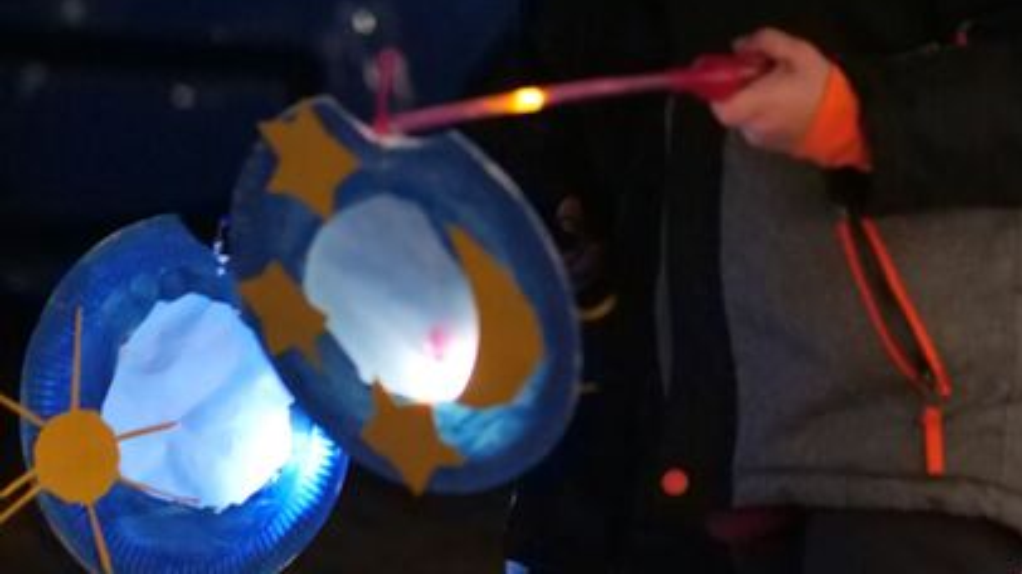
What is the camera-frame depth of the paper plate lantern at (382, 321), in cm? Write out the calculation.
Edge pixels: (412, 137), (415, 492)
Physical size across the view: about 29.0 cm
Size in pixels = sqrt((415 - 412)^2 + (492 - 137)^2) = 355 px
Focal length: about 7740 px
Depth = focal length * physical size / size in pixels = 7740 * 29.0 / 355 = 632.3 cm
